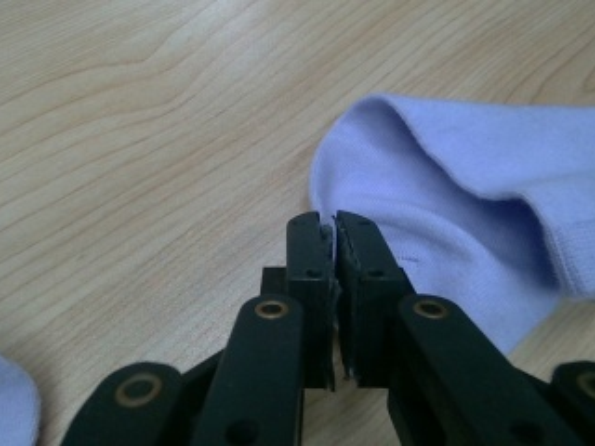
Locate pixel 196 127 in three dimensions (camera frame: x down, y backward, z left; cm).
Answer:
(-3.3, -13.9, 3.5)

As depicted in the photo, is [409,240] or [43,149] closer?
[409,240]

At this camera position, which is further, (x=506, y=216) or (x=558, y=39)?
(x=558, y=39)

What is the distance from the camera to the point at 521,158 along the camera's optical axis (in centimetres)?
10.4

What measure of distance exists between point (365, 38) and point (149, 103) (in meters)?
0.09

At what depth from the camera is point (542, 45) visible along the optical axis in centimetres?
16.1

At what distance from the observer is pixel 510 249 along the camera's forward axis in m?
0.10

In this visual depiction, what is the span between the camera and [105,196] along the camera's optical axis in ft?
0.41

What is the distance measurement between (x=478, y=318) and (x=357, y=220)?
0.113 ft

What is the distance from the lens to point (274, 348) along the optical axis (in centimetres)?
6.1

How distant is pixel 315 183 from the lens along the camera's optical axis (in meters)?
0.11

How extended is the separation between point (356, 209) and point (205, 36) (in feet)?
0.34

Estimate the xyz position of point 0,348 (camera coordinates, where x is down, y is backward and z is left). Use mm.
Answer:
(34, -105, 79)

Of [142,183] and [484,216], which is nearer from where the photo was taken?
[484,216]

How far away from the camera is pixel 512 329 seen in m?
0.09

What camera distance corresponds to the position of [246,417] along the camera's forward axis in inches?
1.91

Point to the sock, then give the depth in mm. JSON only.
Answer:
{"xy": [486, 186], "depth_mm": 98}

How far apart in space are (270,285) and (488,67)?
0.416 feet
